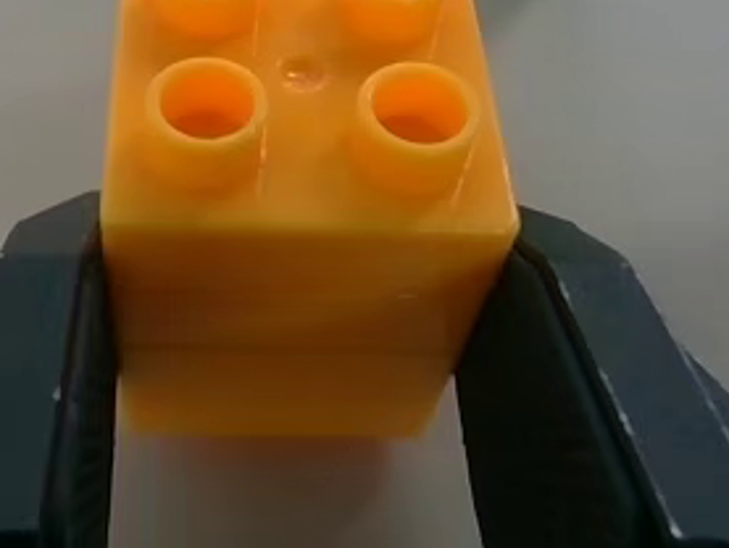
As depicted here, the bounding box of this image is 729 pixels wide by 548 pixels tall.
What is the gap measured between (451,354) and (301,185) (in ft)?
0.08

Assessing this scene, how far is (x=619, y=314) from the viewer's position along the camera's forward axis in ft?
0.26

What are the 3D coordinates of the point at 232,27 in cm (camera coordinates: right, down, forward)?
(-1.2, -2.2, 8.9)

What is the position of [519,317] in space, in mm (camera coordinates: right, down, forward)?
(12, 3, 84)

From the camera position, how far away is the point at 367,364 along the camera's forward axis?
9.8 cm

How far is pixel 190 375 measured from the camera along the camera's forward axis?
98 mm

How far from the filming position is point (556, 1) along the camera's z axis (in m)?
0.15

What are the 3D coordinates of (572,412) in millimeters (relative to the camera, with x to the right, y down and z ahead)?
(14, 9, 74)

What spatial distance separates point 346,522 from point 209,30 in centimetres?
4.6

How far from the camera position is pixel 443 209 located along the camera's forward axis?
0.270ft

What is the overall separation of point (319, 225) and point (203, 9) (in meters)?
0.02

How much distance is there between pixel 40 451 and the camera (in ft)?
0.21

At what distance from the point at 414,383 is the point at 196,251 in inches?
1.16

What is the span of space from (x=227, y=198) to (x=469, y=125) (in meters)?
0.02

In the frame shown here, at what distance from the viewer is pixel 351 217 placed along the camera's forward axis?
0.08m

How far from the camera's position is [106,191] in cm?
8.0

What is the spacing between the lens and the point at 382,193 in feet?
0.27

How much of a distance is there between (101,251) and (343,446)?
1.25 inches
